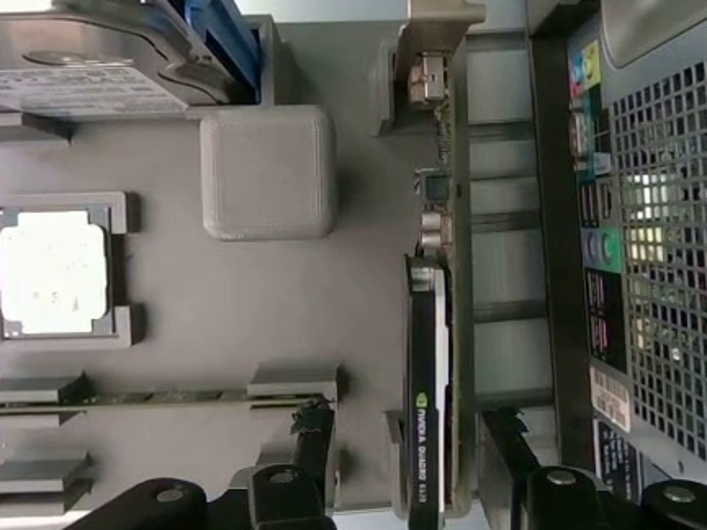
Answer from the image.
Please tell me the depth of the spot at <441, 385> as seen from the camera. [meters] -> Measured from the camera, the spot at <441, 385> is 0.206 m away.
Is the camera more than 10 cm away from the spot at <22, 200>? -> Yes
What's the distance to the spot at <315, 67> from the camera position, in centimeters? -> Measured from the camera, the spot at <315, 67> is 27.4 cm away.
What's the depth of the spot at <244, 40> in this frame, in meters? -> The z-distance from the camera to the spot at <244, 40> is 0.210 m.
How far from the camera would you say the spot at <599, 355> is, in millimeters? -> Seen from the camera, the spot at <599, 355> lies at a depth of 259 mm.
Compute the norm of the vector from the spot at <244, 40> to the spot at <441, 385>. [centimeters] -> Between the spot at <244, 40> and the spot at <441, 385>, the distance is 12.9 cm.
